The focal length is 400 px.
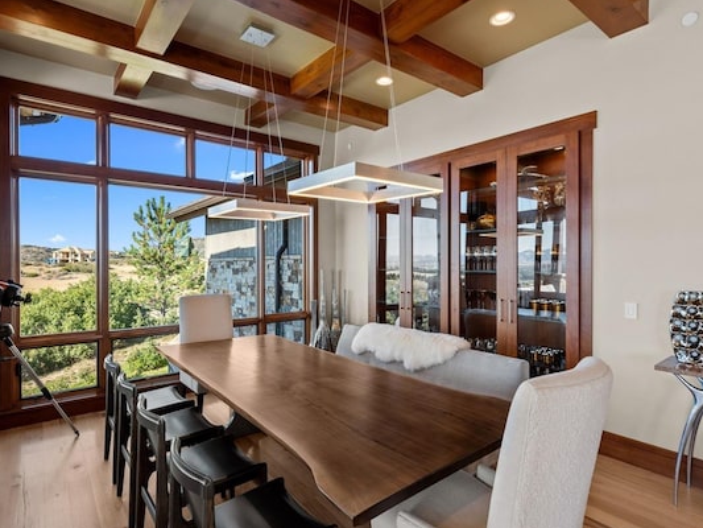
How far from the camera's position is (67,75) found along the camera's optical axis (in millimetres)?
3696

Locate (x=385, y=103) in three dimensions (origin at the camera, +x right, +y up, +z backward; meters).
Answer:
(0.39, 1.83, -4.66)

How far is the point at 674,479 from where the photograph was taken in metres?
2.45

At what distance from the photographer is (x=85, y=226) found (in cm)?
390

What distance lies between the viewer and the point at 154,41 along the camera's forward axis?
115 inches

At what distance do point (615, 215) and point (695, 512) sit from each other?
1.87m

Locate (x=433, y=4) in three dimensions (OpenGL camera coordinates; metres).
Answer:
(0.51, 1.61, -2.54)

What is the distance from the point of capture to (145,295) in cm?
423

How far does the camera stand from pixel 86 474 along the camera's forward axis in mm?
2700

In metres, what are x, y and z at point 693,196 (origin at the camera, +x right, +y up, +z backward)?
(2.19, 0.43, -2.62)

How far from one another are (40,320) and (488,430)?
3968 millimetres

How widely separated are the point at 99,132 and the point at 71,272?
1376 mm

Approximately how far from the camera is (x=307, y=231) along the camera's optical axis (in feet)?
18.0

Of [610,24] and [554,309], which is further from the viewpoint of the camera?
[554,309]

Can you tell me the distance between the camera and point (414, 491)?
4.12ft

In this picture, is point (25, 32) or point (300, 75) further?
point (300, 75)

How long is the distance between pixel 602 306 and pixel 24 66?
16.8ft

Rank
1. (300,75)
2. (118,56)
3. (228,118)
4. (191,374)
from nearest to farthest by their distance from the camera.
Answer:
(191,374), (118,56), (300,75), (228,118)

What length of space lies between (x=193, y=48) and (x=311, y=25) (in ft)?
4.19

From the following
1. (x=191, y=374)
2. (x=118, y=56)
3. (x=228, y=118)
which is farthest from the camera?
(x=228, y=118)

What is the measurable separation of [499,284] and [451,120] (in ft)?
5.70

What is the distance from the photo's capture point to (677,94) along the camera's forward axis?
8.80 ft
